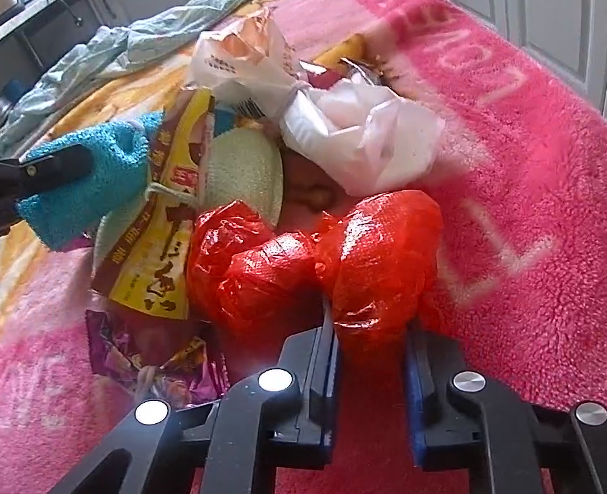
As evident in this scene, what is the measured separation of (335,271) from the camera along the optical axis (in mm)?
110

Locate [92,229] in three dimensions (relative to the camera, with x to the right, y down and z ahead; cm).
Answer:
(-14.4, -0.8, 24.6)

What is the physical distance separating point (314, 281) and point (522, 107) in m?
0.18

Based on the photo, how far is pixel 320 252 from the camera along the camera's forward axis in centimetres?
12.4

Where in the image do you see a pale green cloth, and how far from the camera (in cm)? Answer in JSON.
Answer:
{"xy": [244, 174], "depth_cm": 20.7}

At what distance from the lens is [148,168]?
19.6 cm

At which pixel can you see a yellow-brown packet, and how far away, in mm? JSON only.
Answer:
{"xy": [165, 226], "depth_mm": 188}

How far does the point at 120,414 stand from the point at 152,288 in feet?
0.24

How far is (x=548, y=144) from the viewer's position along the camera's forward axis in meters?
0.18

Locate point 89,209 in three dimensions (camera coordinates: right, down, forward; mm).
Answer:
(-119, -17, 198)

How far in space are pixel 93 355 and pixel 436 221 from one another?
0.17 meters

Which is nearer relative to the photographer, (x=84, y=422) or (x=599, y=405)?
(x=599, y=405)

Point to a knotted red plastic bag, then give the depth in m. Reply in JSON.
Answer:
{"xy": [309, 259], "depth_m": 0.127}

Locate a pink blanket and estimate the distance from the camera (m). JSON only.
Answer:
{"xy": [539, 200], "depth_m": 0.162}

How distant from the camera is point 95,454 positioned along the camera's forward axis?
6.2 centimetres

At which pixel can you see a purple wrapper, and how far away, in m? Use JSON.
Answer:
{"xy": [139, 351], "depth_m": 0.165}

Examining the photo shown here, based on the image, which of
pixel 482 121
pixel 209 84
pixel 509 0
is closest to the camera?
pixel 482 121

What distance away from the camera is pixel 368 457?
13.1 centimetres

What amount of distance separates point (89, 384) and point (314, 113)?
0.633 feet

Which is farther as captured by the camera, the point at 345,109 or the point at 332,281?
the point at 345,109

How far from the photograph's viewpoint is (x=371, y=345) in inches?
3.72

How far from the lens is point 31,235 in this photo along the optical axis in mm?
328
